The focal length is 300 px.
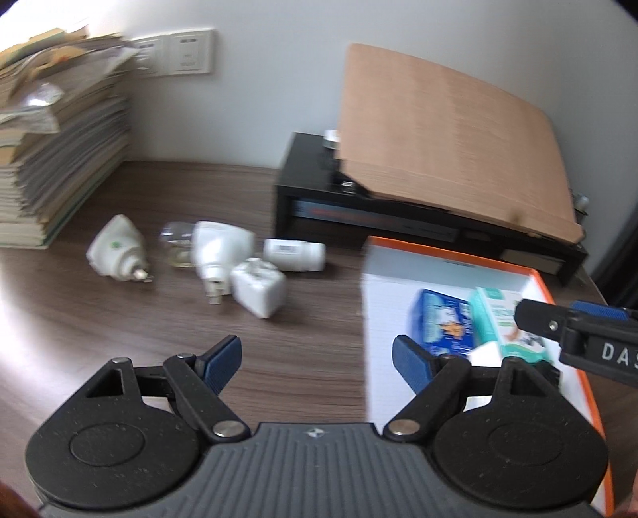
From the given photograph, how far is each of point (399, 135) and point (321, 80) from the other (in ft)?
0.588

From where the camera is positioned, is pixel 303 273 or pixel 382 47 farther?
pixel 382 47

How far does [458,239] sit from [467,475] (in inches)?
16.07

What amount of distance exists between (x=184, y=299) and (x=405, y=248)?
0.737 feet

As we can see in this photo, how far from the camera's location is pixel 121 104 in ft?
1.222

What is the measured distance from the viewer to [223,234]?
0.861ft

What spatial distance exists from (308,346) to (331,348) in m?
0.021

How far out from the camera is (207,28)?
323 mm

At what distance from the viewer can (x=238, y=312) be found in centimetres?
26.3

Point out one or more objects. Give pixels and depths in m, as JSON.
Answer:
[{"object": "white plugs", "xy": [239, 271], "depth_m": 0.246}]

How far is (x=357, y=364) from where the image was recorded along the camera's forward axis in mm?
241

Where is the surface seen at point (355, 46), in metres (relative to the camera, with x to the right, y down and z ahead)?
(0.054, -0.331, 0.340)

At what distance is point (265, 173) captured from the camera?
0.464 metres

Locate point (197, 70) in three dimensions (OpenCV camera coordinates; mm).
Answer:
(-196, -327, 370)

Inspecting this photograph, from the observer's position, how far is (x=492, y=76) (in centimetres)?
35.0

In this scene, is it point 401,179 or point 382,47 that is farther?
point 382,47

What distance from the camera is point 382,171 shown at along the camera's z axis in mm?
285

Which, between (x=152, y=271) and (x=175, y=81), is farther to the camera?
(x=175, y=81)
